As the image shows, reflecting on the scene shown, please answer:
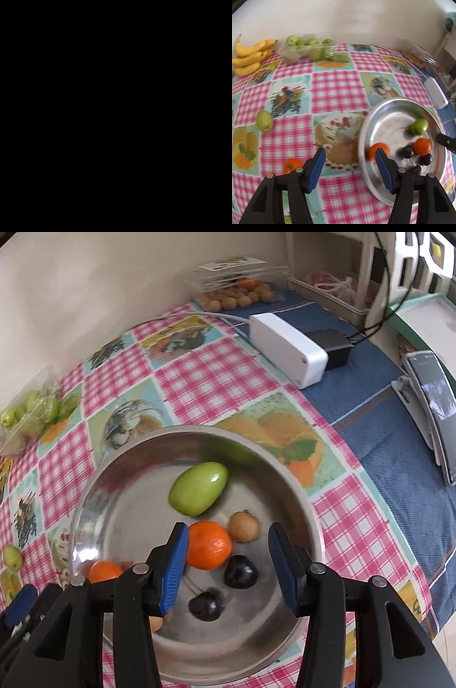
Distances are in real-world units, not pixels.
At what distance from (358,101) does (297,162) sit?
173 mm

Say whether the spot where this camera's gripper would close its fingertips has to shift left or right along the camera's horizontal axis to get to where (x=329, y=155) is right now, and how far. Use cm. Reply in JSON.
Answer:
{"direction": "left", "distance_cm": 3.3}

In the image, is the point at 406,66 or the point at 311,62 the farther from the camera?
the point at 406,66

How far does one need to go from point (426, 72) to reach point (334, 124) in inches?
19.35

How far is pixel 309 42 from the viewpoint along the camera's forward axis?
0.980 ft

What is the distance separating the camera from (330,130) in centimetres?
19.5

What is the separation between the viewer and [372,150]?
0.522 feet

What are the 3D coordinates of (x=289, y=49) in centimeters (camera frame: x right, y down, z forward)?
(-17.9, -20.8, 26.7)

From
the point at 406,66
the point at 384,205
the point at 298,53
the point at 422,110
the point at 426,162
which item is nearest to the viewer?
the point at 384,205

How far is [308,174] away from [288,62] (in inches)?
12.72

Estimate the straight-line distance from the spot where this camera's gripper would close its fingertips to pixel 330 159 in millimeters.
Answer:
63

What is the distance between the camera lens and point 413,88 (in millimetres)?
285

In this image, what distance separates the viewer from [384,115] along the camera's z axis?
0.690ft

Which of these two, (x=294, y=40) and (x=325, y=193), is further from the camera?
(x=294, y=40)

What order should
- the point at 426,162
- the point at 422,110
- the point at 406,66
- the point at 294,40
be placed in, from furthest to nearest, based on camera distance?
1. the point at 406,66
2. the point at 294,40
3. the point at 422,110
4. the point at 426,162

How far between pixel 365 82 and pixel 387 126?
0.418ft

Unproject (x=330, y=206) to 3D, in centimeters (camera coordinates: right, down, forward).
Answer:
(-2.6, 15.8, 12.4)

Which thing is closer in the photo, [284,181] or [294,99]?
[284,181]

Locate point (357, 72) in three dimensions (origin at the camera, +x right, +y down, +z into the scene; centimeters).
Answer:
(3.8, -11.2, 28.1)

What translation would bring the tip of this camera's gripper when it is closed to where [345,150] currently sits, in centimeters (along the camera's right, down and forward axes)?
(-0.4, 2.2, 5.2)

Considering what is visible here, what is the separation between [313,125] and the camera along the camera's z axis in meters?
0.20

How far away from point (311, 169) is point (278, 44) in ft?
1.55

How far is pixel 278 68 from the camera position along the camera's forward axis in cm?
27.3

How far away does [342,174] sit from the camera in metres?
0.16

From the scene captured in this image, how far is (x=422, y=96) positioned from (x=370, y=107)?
20.8 cm

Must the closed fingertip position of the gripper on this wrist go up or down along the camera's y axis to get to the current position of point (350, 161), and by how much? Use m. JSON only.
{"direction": "down", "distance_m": 0.040}

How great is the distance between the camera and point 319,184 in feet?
0.48
